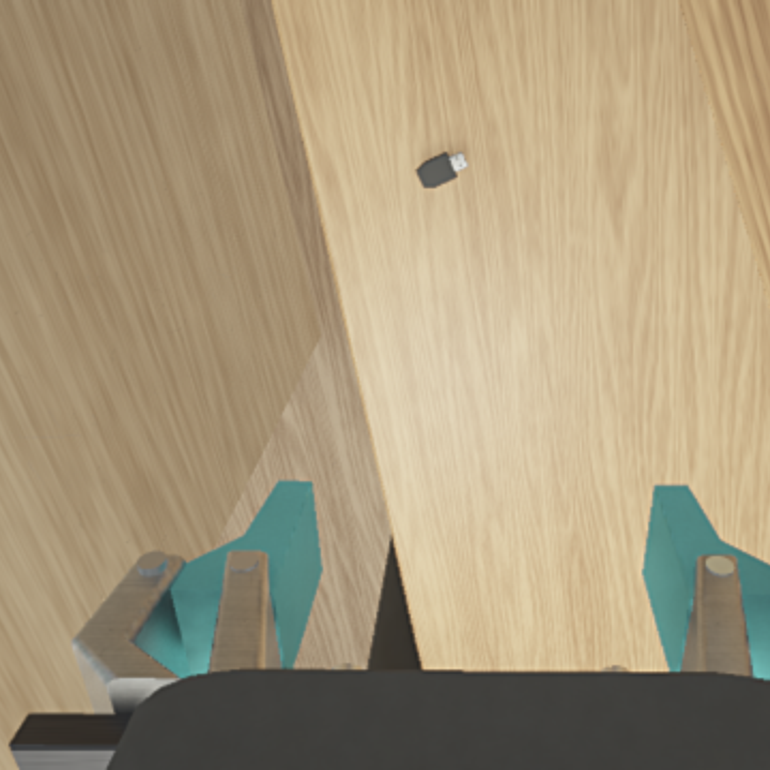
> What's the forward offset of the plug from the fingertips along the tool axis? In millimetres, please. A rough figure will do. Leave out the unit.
265
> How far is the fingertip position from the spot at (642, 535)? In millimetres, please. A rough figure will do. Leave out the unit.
359
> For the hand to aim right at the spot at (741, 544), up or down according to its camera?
down
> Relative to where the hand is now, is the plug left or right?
left
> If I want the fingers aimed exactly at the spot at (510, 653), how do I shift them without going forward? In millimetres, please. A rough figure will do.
16 to the right, 322 down
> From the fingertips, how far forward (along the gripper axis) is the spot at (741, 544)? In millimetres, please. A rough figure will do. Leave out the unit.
267
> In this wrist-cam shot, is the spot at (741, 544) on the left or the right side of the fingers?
right
